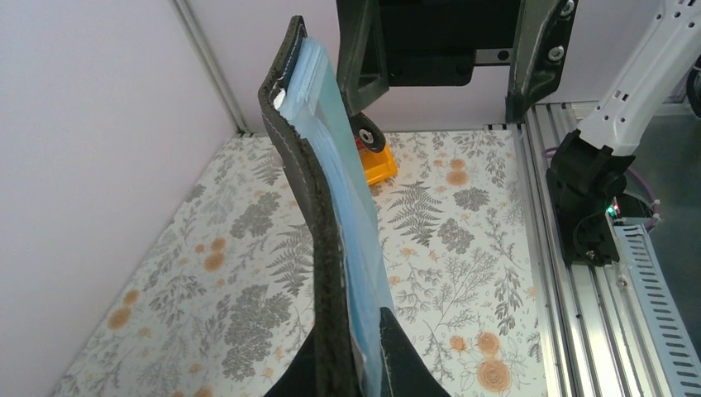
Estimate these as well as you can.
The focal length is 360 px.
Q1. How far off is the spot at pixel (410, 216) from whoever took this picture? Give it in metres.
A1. About 0.648 metres

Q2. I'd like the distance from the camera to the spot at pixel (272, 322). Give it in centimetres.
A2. About 55.7 centimetres

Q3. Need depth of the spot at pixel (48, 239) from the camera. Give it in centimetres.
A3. About 53.7 centimetres

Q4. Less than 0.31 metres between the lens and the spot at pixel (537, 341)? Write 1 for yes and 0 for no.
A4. 0

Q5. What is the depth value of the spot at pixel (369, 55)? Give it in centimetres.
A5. About 19.7 centimetres

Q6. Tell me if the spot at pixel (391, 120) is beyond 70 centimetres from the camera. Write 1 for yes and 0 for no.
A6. 1

